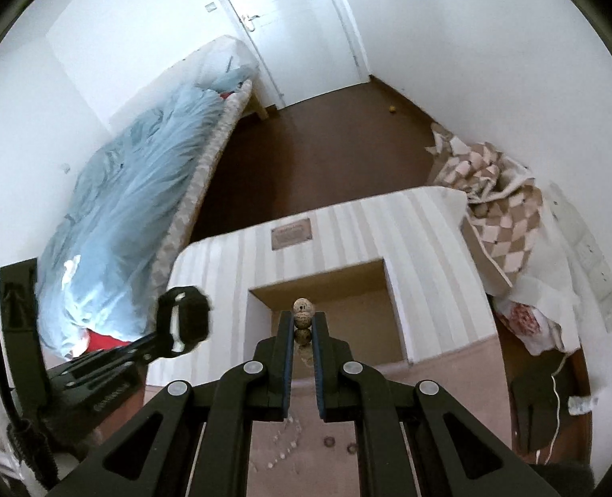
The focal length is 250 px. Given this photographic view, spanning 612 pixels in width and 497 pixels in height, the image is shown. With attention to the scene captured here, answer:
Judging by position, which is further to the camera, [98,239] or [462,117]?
[462,117]

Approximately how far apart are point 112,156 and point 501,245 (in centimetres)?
236.1

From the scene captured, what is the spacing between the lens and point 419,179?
1018 mm

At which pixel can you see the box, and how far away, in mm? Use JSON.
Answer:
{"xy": [344, 300], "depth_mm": 326}

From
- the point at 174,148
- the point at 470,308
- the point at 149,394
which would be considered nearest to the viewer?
the point at 470,308

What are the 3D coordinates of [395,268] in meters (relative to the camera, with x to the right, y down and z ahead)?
(0.125, 0.027, 0.329)

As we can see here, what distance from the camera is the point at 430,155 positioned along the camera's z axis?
1085 mm

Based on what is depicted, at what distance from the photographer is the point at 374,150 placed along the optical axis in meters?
1.24

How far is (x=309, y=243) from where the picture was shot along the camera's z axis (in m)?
0.41

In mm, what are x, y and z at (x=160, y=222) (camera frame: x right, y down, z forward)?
(-380, -70, 564)

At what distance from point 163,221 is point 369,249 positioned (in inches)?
20.74

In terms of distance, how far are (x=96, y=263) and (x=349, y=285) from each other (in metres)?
0.53

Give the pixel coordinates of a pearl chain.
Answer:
[284, 452]

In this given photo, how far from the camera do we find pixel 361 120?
148.7cm

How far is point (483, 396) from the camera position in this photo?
189 millimetres

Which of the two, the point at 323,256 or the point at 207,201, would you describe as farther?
the point at 207,201

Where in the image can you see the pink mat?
[332, 476]

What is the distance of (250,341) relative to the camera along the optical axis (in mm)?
274

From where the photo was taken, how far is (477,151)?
572 mm

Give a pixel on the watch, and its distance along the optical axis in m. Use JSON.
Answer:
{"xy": [186, 318], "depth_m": 0.168}

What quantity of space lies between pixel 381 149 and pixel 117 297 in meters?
1.32

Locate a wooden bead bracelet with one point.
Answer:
(303, 310)
